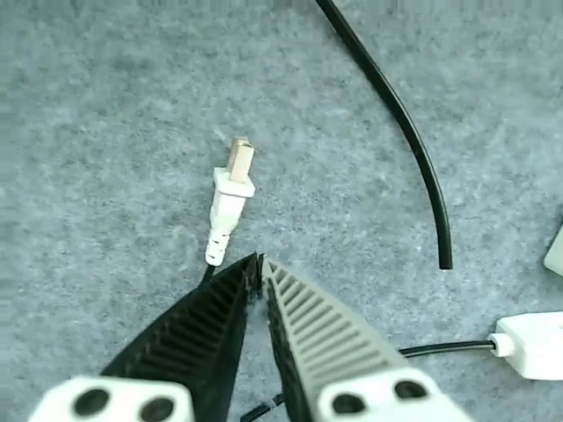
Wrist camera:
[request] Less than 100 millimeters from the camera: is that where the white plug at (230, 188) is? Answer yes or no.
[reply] no
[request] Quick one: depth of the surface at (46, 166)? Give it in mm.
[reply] approximately 160 millimeters
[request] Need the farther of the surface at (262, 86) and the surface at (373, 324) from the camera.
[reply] the surface at (373, 324)
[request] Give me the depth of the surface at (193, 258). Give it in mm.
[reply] approximately 177 millimeters
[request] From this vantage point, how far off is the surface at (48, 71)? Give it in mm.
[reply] approximately 151 millimeters
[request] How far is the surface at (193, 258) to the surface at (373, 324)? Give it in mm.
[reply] approximately 93 millimeters
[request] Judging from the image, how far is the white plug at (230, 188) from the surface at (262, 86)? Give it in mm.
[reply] approximately 45 millimeters
